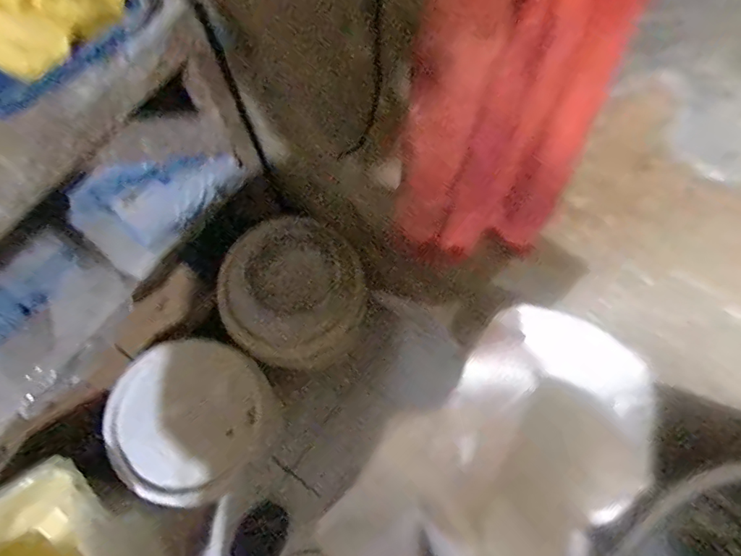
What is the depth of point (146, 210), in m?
0.785
